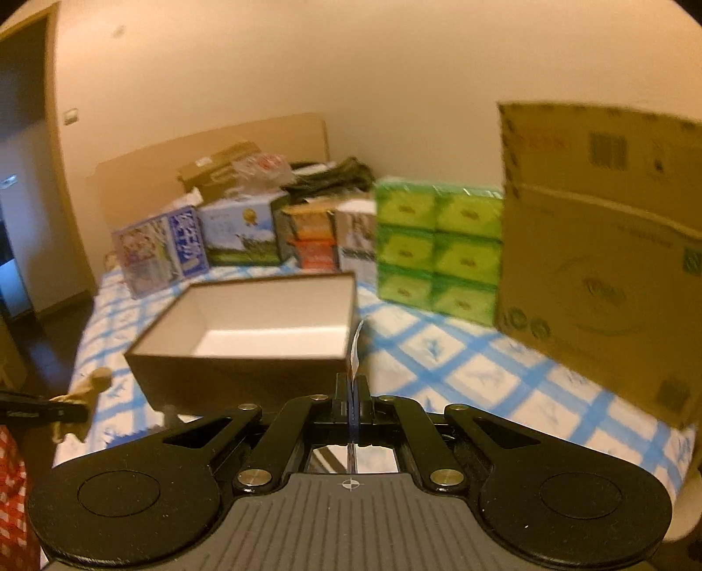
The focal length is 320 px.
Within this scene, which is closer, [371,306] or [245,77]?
[371,306]

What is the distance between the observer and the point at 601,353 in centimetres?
37.7

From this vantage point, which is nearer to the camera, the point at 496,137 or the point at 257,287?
the point at 257,287

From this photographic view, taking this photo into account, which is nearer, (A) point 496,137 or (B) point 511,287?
(B) point 511,287

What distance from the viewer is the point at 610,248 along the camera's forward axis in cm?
32.4

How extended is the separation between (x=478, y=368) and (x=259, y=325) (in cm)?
42.2

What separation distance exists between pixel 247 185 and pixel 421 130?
777 mm

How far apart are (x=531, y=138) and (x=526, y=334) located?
323 millimetres

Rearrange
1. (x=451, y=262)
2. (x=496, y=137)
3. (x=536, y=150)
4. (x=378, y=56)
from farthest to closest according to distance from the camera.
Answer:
(x=378, y=56), (x=496, y=137), (x=451, y=262), (x=536, y=150)

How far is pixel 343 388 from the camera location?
0.108 meters

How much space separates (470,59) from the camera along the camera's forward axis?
869 mm

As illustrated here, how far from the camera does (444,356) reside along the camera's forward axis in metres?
0.525

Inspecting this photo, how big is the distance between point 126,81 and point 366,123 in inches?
53.07

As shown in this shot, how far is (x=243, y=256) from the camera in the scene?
38.48 inches

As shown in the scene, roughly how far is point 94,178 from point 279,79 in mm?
1187

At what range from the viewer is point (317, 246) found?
87.2cm

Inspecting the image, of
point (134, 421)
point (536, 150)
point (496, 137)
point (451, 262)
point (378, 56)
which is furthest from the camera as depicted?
point (378, 56)

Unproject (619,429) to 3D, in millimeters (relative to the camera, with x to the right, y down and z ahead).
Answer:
(370, 174, 314)

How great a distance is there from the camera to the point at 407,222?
615 millimetres

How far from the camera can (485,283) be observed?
1.838 feet

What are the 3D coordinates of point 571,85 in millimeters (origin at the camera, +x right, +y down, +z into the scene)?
(635, -625, 625)

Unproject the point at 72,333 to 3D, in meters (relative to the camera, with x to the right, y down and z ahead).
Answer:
(-2.155, 0.231, 1.849)

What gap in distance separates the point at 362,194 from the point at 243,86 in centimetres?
99.7
